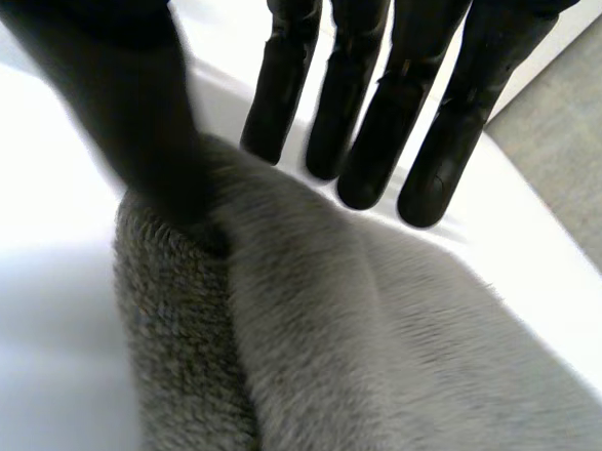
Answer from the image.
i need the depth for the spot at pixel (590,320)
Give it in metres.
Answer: The depth is 0.441 m.
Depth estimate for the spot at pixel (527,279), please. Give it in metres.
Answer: 0.414 m, roughly.
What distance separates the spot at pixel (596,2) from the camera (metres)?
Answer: It's roughly 0.677 m from the lens.
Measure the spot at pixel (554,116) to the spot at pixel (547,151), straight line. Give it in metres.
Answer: Best guess: 0.067 m.
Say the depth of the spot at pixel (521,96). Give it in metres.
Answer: Approximately 0.793 m.
